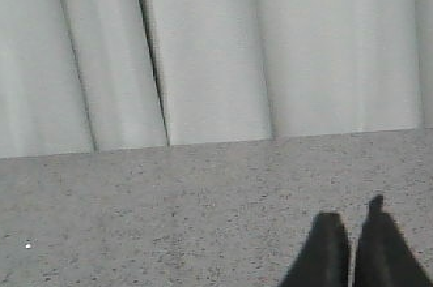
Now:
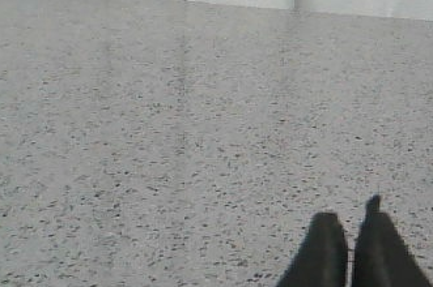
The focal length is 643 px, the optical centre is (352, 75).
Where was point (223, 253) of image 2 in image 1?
out of view
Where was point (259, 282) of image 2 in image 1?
out of view
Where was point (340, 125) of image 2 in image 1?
hidden
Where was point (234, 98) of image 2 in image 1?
[221, 264]
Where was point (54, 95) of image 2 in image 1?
out of view
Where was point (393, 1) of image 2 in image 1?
[361, 118]
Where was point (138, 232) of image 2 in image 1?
out of view
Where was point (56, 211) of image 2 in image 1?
out of view
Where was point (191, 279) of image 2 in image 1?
out of view
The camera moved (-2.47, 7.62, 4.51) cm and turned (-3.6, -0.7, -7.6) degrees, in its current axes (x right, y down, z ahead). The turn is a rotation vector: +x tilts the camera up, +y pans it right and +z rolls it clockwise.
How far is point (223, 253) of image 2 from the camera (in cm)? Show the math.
In image 1: out of view, so can't triangulate
Estimated depth ≈ 26.7 cm
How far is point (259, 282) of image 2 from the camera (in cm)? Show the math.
In image 1: out of view, so can't triangulate
Estimated depth ≈ 25.2 cm
